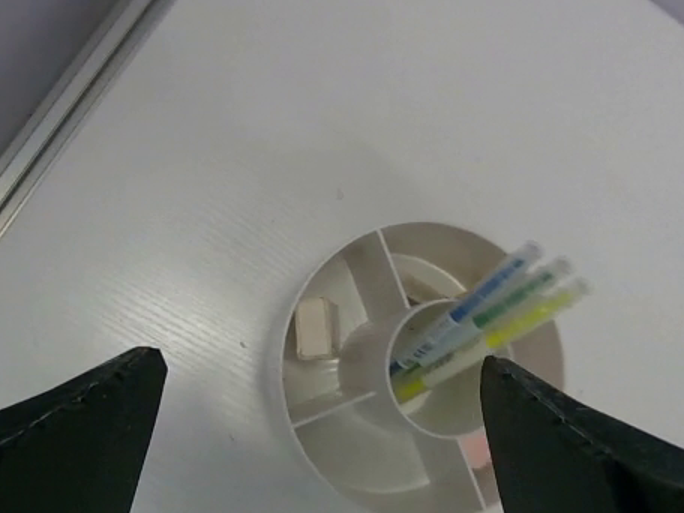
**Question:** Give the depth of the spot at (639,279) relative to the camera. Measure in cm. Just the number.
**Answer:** 42.9

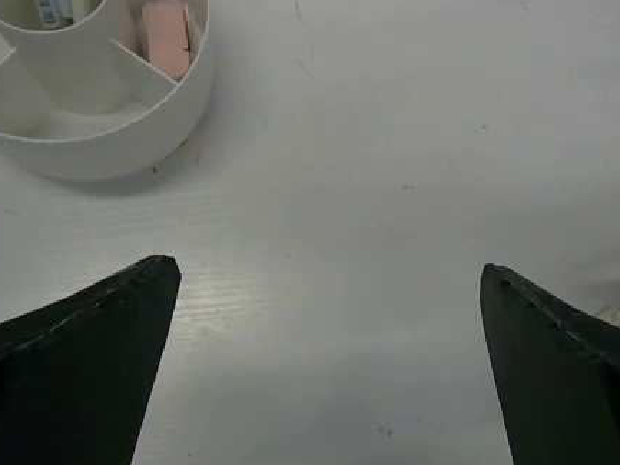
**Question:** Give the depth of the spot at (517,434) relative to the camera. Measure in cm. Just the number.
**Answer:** 11.5

